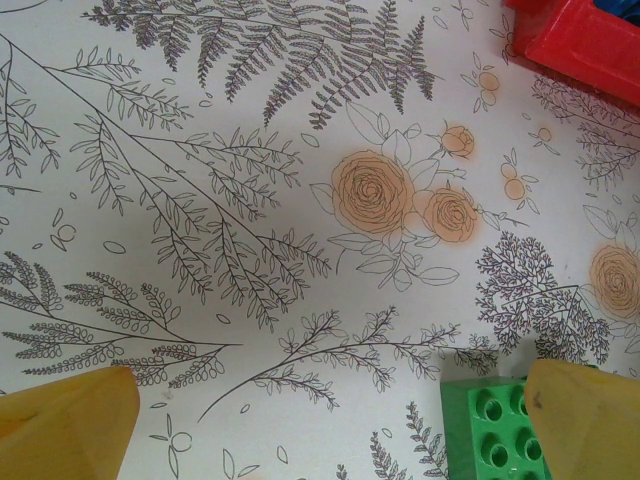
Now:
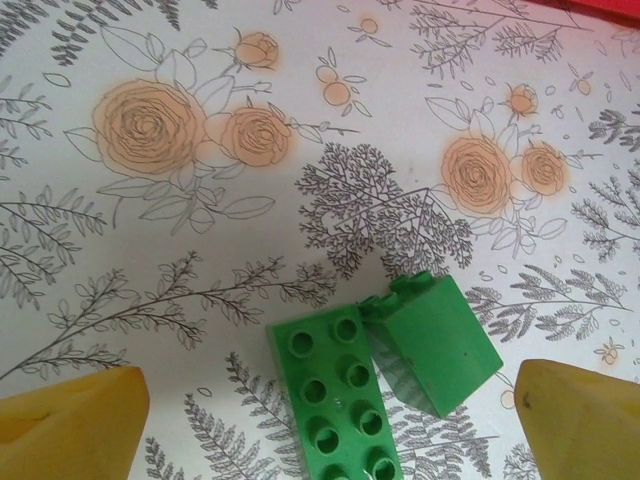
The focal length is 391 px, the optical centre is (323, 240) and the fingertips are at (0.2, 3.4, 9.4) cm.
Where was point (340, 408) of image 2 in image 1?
[512, 474]
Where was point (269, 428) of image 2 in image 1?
[432, 477]
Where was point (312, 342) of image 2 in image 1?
[500, 409]
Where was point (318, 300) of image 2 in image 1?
[483, 369]
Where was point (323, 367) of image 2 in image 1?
[505, 434]
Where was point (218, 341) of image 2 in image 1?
[402, 389]
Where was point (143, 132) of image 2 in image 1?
[367, 195]
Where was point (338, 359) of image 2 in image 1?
[516, 429]
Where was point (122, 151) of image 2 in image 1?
[350, 209]
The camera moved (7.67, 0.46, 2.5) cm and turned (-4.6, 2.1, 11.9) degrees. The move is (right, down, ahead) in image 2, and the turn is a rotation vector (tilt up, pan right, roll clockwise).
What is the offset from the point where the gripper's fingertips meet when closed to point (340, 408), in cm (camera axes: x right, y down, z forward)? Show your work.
In image 1: (512, 474)
Lens distortion: small
With the camera's turn undone = (512, 474) rotated by (4.6, -2.1, -11.9) degrees = (526, 390)
Disparity in x = 526 - 340 = 186 px
Pixels from centre = 526 - 323 = 203 px
Depth = (focal length * move right - pixels from centre * move ahead) / disparity = (391 * 7.67 - 203 * 2.5) / 186 = (2998.97 - 507.5) / 186 = 2491.47 / 186 = 13.4 cm
Right of the camera = (x - centre x) * depth / focal length = (340 - 323) * 13.4 / 391 = 0.6 cm
Down from the camera = (y - centre y) * depth / focal length = (408 - 240) * 13.4 / 391 = 5.8 cm
Offset = (right, down, depth) - fingertips = (0.6, 5.8, 13.4) - (0.2, 3.4, 9.4) = (0.4, 2.4, 4.0) cm
If I closed now, would that point be between the fingertips? no
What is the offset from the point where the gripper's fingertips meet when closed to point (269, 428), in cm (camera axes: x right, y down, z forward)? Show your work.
In image 1: (432, 477)
Lens distortion: small
With the camera's turn undone = (432, 477) rotated by (4.6, -2.1, -11.9) degrees = (453, 410)
Disparity in x = 453 - 269 = 184 px
Pixels from centre = 453 - 323 = 130 px
Depth = (focal length * move right - pixels from centre * move ahead) / disparity = (391 * 7.67 - 130 * 2.5) / 184 = (2998.97 - 325) / 184 = 2673.97 / 184 = 14.5 cm
Right of the camera = (x - centre x) * depth / focal length = (269 - 323) * 14.5 / 391 = -2.0 cm
Down from the camera = (y - centre y) * depth / focal length = (428 - 240) * 14.5 / 391 = 7.0 cm
Offset = (right, down, depth) - fingertips = (-2.0, 7.0, 14.5) - (0.2, 3.4, 9.4) = (-2.2, 3.6, 5.1) cm
If I closed now, would that point be between the fingertips? no
